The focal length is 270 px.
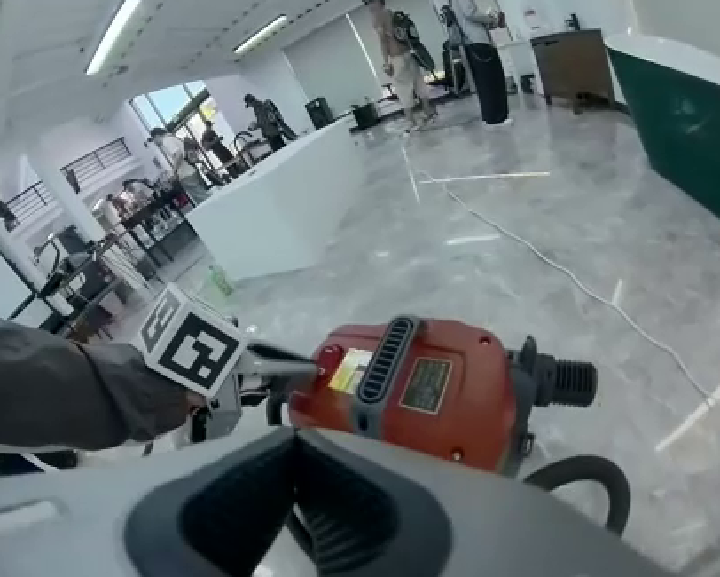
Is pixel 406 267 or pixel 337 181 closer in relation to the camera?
pixel 406 267

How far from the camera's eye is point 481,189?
1.493 metres

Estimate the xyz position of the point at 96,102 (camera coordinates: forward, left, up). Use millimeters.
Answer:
(2160, 3525, 2753)

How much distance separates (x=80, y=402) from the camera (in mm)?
124

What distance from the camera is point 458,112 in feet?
11.516

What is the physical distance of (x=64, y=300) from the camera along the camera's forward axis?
2030mm

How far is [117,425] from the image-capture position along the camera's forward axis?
0.145 metres

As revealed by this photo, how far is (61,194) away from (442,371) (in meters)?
4.131

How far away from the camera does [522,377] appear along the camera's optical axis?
259 mm

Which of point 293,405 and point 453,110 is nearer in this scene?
point 293,405

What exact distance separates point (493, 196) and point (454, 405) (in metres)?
1.442

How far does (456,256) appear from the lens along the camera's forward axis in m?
1.108

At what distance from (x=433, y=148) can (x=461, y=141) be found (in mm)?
273

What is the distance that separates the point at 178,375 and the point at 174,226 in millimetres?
4188

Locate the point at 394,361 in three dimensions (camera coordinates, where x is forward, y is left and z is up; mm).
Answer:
(251, -34, -68)

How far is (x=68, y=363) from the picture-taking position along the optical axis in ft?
0.407

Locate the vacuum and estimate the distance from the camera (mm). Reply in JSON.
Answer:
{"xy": [430, 386], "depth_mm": 258}

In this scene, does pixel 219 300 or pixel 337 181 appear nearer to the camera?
pixel 219 300
